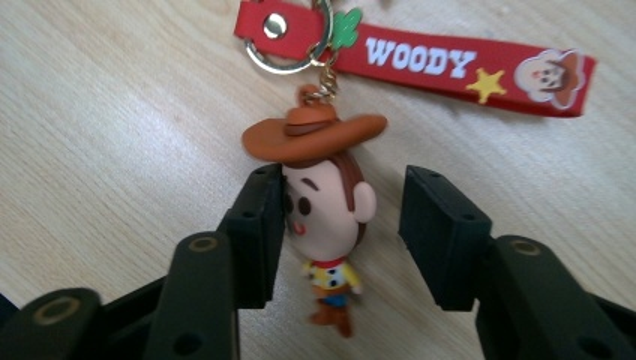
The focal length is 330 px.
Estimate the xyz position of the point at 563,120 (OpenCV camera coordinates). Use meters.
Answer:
(0.081, -0.019, 0.107)

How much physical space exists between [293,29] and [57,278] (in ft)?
0.408

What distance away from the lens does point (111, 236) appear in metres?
0.119

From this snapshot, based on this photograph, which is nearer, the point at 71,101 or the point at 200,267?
the point at 200,267

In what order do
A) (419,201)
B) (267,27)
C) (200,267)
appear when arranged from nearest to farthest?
(200,267), (419,201), (267,27)

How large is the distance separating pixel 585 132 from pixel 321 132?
9.0 cm

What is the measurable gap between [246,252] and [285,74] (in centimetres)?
6.6

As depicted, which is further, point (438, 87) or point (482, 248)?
point (438, 87)

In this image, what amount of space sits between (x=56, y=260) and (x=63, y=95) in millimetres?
61

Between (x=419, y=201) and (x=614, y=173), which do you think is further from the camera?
(x=614, y=173)

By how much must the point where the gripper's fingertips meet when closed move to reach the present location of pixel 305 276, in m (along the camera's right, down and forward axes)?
(-0.013, 0.028, 0.002)

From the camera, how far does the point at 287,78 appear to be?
0.112 m

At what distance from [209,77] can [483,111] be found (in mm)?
94

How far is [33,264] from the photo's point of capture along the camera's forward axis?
0.121 meters

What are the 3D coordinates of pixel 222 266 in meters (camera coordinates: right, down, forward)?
(-0.018, 0.016, 0.061)

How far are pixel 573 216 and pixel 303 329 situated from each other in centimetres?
10.0

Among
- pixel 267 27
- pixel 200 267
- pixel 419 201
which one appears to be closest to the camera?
pixel 200 267

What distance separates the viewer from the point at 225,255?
64 mm

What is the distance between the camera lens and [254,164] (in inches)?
4.50

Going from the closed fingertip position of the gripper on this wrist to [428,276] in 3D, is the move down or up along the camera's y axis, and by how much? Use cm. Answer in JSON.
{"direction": "down", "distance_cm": 1.7}

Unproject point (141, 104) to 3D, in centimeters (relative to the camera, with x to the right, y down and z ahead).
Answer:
(-6.3, -2.7, 11.5)

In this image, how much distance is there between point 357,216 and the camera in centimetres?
8.7

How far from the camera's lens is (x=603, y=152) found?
106mm

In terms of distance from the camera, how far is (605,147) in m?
0.106

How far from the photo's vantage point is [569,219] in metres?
0.108

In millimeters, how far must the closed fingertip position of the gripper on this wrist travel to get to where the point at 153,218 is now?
69

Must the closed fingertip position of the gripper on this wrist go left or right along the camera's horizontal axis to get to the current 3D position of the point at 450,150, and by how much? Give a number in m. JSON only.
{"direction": "right", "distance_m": 0.036}
